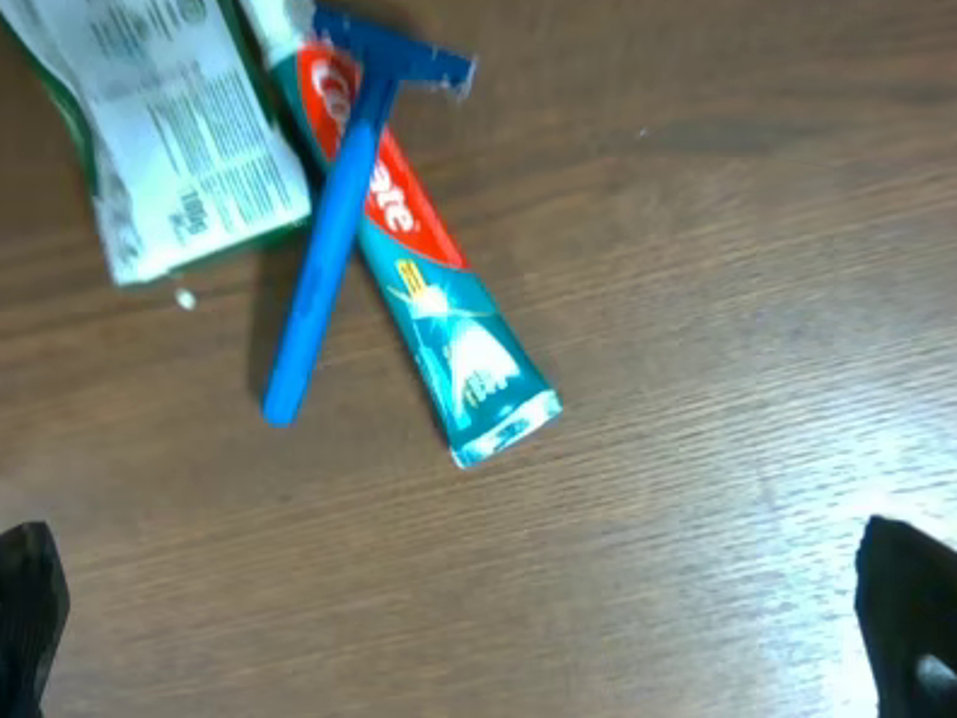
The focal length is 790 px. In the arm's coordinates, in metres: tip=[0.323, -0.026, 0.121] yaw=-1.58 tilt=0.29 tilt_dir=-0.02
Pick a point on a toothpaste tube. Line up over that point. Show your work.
Toothpaste tube: at (424, 271)
Where the gripper would land: (441, 348)
Error right in the picture ≈ -0.004 m
Error up in the picture ≈ 0.022 m
Picture right, in the arm's axes = (cos(yaw), sin(yaw)) = (cos(-1.58), sin(-1.58)) = (-0.009, -1.000)
Picture up, in the arm's axes = (-sin(yaw), cos(yaw)) = (1.000, -0.009)
Move = error right × picture right + error up × picture up = -0.004 × (-0.009, -1.000) + 0.022 × (1.000, -0.009) = (0.022, 0.004) m
Goal = tip + move = (0.323, -0.026) + (0.022, 0.004) = (0.345, -0.022) m
Length of the move = √(0.022² + 0.004²) = 0.022 m
Lined up before moving (within 0.02 m)? 0.022 ≥ 0.02, so no
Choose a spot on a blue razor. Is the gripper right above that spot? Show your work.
Blue razor: at (327, 226)
Where the gripper would land: (441, 348)
Error right in the picture ≈ -0.028 m
Error up in the picture ≈ 0.035 m
Picture right, in the arm's axes = (cos(yaw), sin(yaw)) = (cos(-1.58), sin(-1.58)) = (-0.009, -1.000)
Picture up, in the arm's axes = (-sin(yaw), cos(yaw)) = (1.000, -0.009)
Move = error right × picture right + error up × picture up = -0.028 × (-0.009, -1.000) + 0.035 × (1.000, -0.009) = (0.035, 0.028) m
Goal = tip + move = (0.323, -0.026) + (0.035, 0.028) = (0.358, 0.002) m
Length of the move = √(0.035² + 0.028²) = 0.045 m
Lined up (within 0.02 m)? 0.045 ≥ 0.02, so no
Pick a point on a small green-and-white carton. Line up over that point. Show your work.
Small green-and-white carton: at (143, 78)
Where the gripper would land: (441, 348)
Error right in the picture ≈ -0.073 m
Error up in the picture ≈ 0.070 m
Picture right, in the arm's axes = (cos(yaw), sin(yaw)) = (cos(-1.58), sin(-1.58)) = (-0.009, -1.000)
Picture up, in the arm's axes = (-sin(yaw), cos(yaw)) = (1.000, -0.009)
Move = error right × picture right + error up × picture up = -0.073 × (-0.009, -1.000) + 0.070 × (1.000, -0.009) = (0.071, 0.072) m
Goal = tip + move = (0.323, -0.026) + (0.071, 0.072) = (0.394, 0.046) m
Length of the move = √(0.071² + 0.072²) = 0.101 m
Lined up before moving (within 0.02 m)? 0.101 ≥ 0.02, so no
